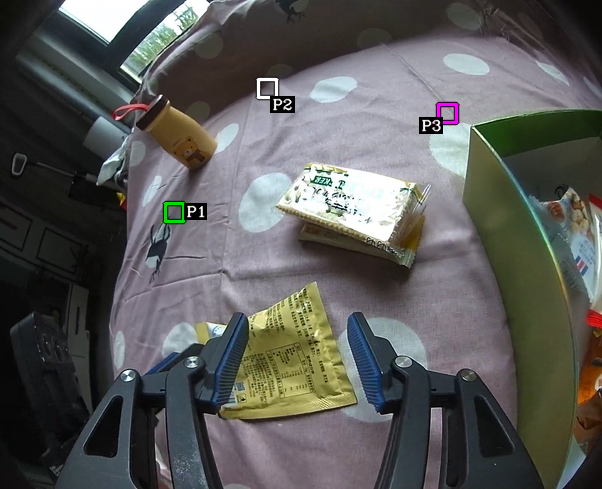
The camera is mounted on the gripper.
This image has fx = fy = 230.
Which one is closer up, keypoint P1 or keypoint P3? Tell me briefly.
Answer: Keypoint P3, by the look of it.
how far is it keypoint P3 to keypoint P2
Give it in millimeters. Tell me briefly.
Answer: 306 mm or so.
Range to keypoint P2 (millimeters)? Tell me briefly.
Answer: 328 mm or so.
